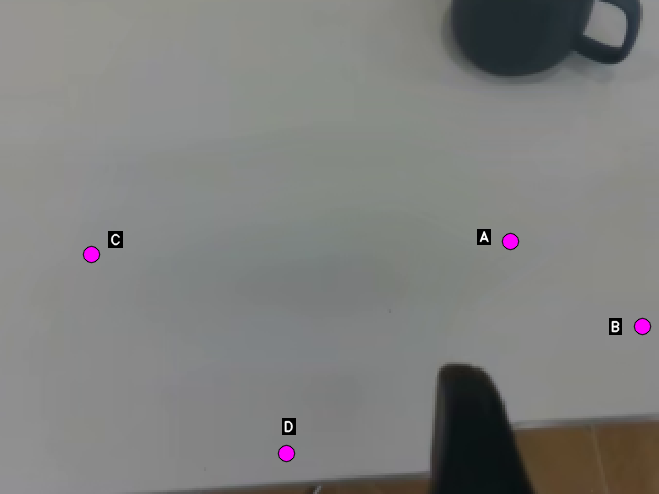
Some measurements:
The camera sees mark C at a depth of 18.1 inches.
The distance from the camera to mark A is 18.4 inches.
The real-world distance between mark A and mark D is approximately 7.0 inches.
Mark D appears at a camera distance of 16.3 inches.
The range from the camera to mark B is 17.6 inches.
